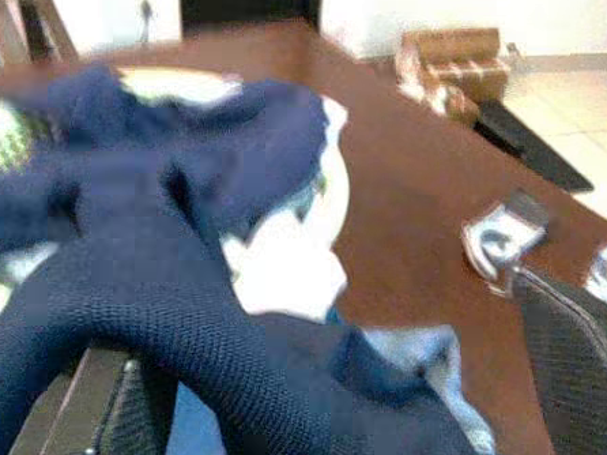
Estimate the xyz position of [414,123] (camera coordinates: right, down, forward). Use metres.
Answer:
(0.131, -0.123, 0.646)

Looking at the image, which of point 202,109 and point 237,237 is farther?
point 202,109

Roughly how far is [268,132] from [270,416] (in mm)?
360

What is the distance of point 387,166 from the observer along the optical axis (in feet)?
1.884

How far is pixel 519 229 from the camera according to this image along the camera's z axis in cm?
47.3

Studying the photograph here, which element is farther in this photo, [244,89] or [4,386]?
[244,89]

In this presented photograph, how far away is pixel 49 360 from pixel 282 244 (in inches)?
10.97

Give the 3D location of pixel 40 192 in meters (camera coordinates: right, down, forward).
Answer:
(-0.188, -0.025, 0.395)

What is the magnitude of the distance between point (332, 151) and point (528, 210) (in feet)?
0.637

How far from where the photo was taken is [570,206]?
52.2 cm

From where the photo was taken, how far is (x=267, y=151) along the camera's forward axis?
0.407 meters

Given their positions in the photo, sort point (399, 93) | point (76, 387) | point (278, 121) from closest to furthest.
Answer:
point (76, 387) < point (278, 121) < point (399, 93)

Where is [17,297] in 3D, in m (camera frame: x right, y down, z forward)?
(-0.045, 0.011, 0.088)

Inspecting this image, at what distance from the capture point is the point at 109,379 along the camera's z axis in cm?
7.4

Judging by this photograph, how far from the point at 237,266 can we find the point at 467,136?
376 mm

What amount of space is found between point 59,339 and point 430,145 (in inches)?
22.32

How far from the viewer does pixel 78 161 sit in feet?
1.384

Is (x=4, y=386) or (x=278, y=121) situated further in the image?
(x=278, y=121)

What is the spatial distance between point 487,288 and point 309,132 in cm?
18.9

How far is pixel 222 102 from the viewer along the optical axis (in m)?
0.505

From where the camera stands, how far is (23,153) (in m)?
0.484

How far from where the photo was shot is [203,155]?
43.7 cm

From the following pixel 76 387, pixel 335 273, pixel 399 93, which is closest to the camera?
pixel 76 387
